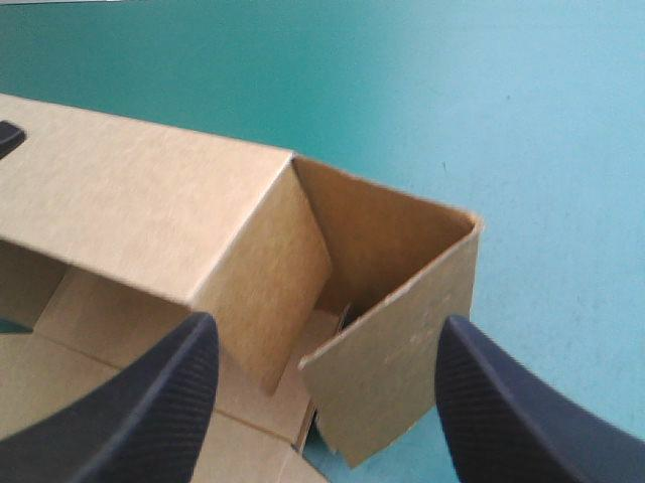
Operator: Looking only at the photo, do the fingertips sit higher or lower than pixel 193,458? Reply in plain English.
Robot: The fingertips are higher in the photo.
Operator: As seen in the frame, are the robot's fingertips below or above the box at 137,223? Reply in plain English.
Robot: The robot's fingertips appear below the box at 137,223 in the frame.
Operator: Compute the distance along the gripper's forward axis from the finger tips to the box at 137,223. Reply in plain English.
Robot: Roughly 0.133 m.
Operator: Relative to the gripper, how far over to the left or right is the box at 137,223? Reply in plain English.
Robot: About 0.095 m left, I think.
